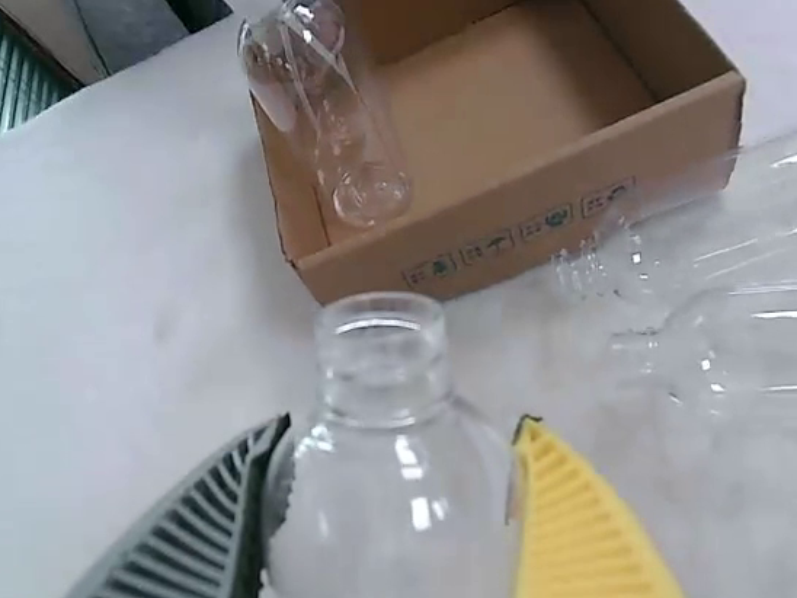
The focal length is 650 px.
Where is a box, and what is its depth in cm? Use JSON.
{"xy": [541, 101], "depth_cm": 29.1}
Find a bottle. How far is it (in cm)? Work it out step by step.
Pixel: (389, 520)
Edge pixels: (266, 488), (514, 488)
Apparent span = 514 - 266 = 248 px
Actual span ~ 3.9 cm
Depth = focal length * actual span / apparent span = 650 * 3.9 / 248 = 10.2 cm
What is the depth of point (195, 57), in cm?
40.6
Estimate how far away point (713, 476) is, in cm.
19.6
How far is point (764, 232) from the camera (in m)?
0.229
